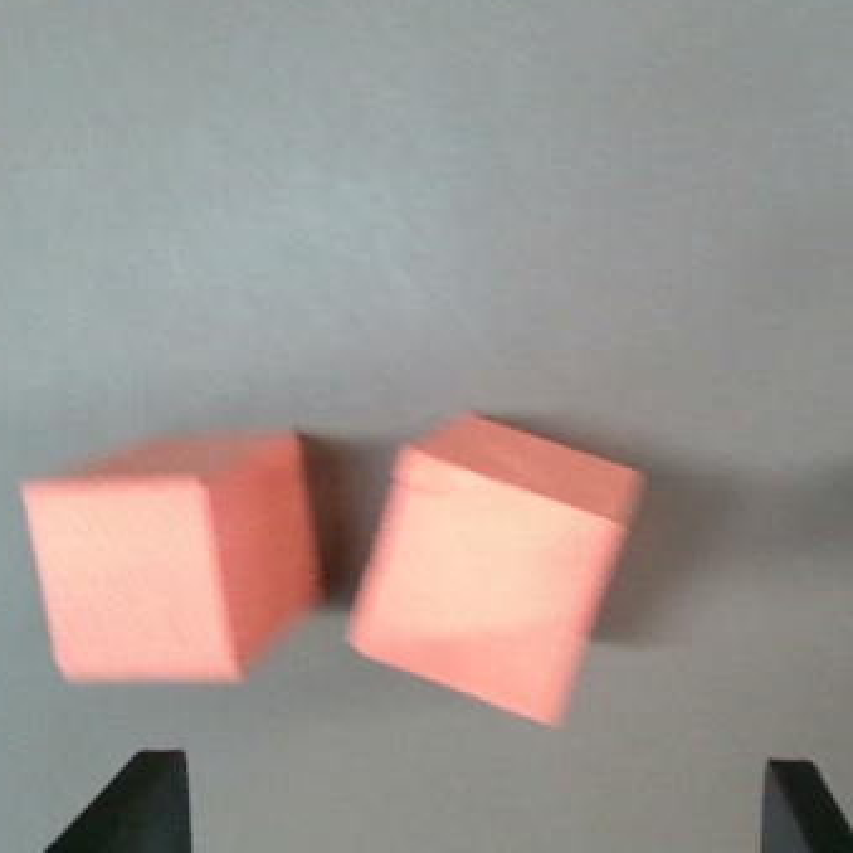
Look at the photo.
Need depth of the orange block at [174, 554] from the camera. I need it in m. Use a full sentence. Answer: The camera sees the orange block at [174, 554] at a depth of 0.276 meters.
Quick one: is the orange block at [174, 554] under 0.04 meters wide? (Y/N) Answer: N
